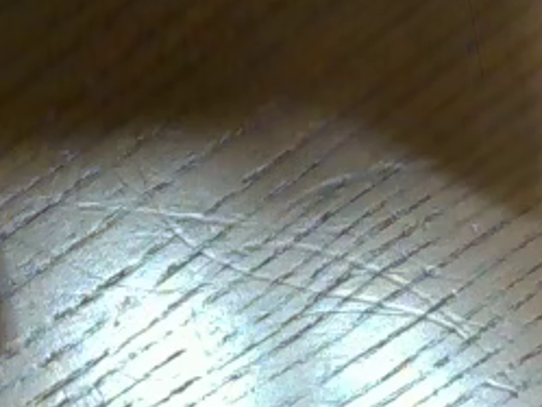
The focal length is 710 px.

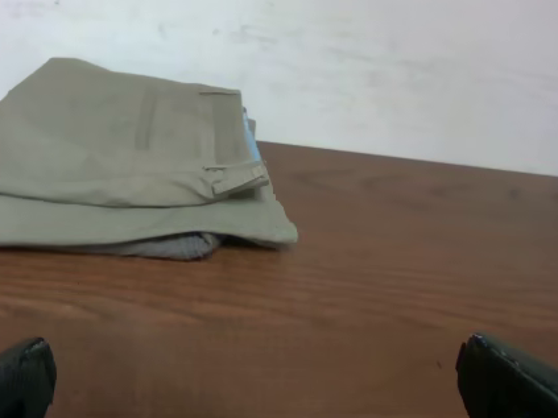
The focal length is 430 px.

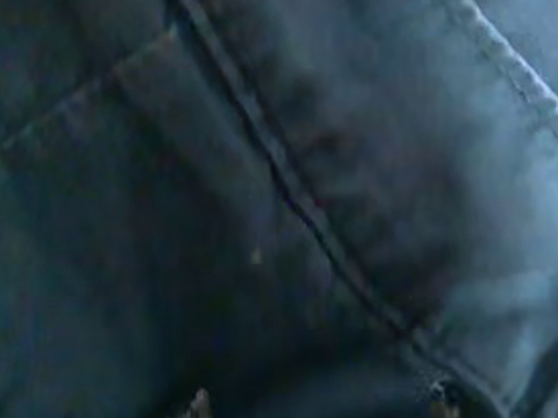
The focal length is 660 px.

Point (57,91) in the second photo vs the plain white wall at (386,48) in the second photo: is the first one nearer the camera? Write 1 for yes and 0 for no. 1
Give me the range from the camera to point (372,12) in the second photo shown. 21.5 inches
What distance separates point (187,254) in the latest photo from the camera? 5.6 inches
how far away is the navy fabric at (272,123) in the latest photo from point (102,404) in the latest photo 2.6 inches
